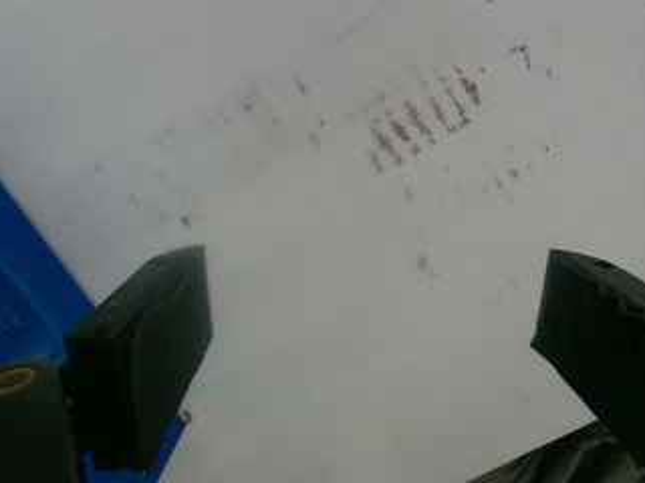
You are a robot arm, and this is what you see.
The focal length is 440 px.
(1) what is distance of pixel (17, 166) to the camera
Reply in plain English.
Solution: About 25.0 centimeters.
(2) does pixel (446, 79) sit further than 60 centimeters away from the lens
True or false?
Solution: false
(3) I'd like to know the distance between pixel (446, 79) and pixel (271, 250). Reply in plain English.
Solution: Roughly 13.9 centimeters.
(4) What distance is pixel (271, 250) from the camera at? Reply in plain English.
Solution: 26.3 centimeters from the camera.
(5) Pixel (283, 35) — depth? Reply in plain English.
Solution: Estimated at 23.4 centimeters.
